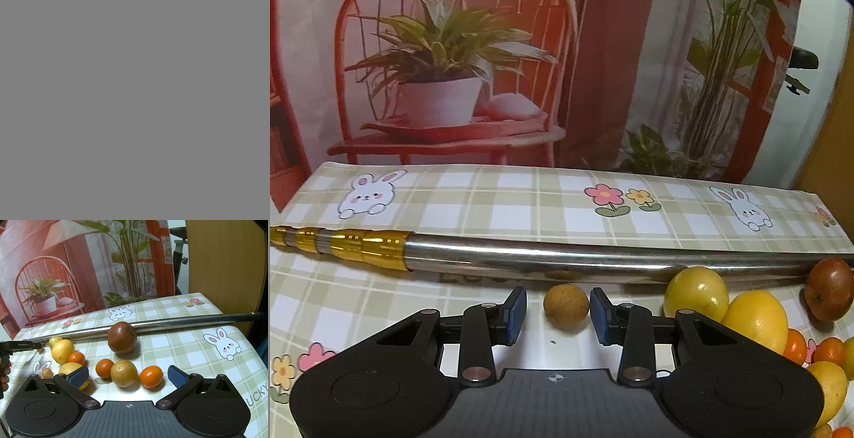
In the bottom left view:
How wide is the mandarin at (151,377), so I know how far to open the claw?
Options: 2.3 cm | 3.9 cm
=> 3.9 cm
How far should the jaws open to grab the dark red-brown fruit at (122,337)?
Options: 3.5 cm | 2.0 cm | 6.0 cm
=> 6.0 cm
